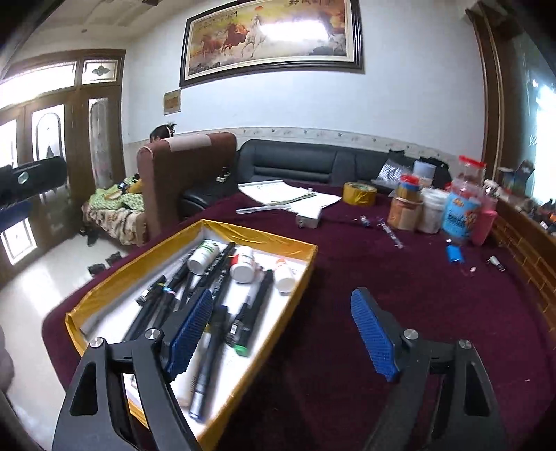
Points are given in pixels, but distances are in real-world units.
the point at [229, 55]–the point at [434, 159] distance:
2.08 m.
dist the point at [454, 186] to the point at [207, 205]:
1.29 m.
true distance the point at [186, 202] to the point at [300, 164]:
0.87 m.
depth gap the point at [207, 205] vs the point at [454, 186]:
0.92 m.
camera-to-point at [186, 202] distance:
1.34 m.
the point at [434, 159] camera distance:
1.30 m.
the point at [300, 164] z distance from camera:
1.55 m.
